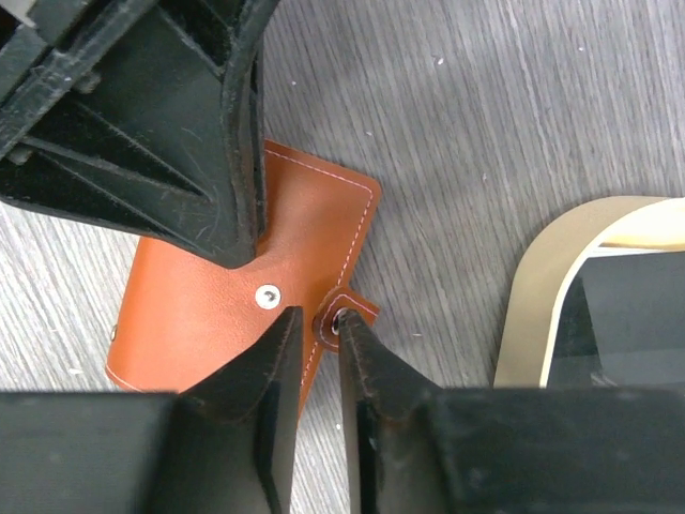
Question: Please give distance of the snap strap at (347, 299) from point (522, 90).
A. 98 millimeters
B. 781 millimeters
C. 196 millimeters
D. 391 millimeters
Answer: A

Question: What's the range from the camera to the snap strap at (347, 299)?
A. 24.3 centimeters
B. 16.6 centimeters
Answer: B

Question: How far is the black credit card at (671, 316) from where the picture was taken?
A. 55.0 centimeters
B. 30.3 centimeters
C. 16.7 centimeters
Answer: C

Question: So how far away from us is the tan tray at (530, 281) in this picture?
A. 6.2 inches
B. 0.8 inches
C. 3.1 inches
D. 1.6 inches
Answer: A

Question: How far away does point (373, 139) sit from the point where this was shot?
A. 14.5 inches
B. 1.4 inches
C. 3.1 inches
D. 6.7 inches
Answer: D

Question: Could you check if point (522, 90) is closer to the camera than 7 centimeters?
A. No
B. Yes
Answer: A

